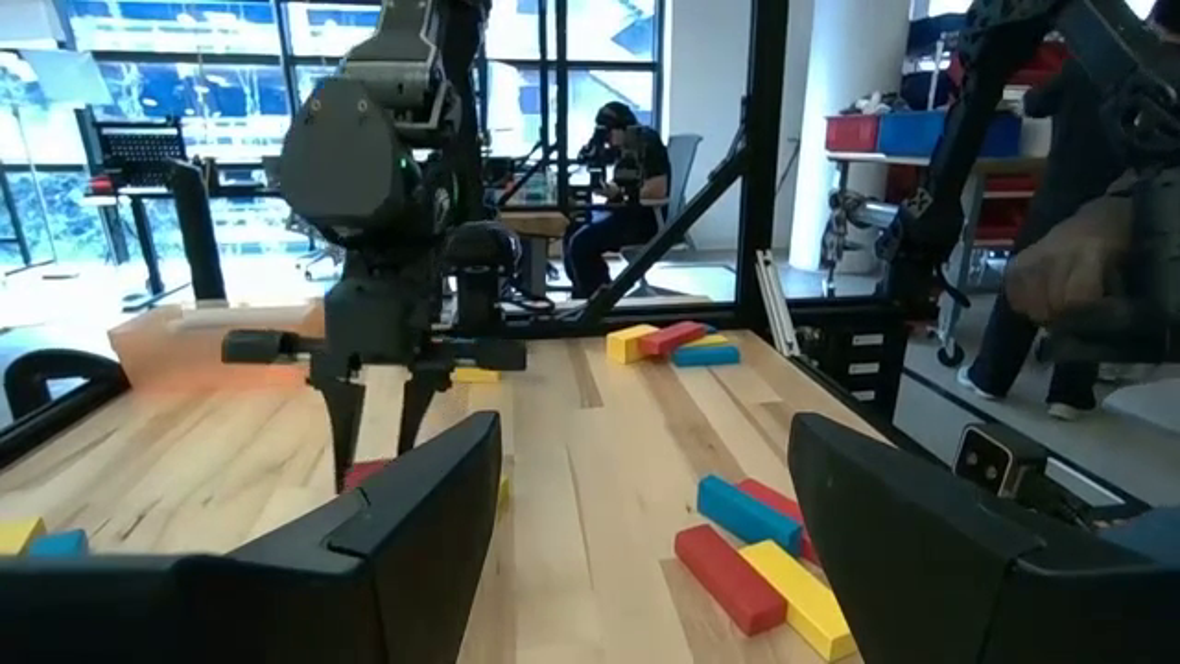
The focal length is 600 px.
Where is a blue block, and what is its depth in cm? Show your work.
Position in the image: (756, 524)
Opposite edges: (699, 491), (798, 548)
Size in the image = √((798 - 699)² + (548 - 491)²) = 114 px
Actual size ≈ 7.3 cm
Depth = focal length × actual size / size in the image = 600 × 7.3 / 114 = 38.4 cm
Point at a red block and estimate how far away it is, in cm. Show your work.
Position in the image: (731, 580)
Opposite edges: (681, 532), (775, 626)
Size in the image = √((775 - 681)² + (626 - 532)²) = 133 px
Actual size ≈ 7.4 cm
Depth = focal length × actual size / size in the image = 600 × 7.4 / 133 = 33.4 cm
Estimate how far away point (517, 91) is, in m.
3.036
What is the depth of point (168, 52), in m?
3.446
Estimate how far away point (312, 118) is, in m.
0.298
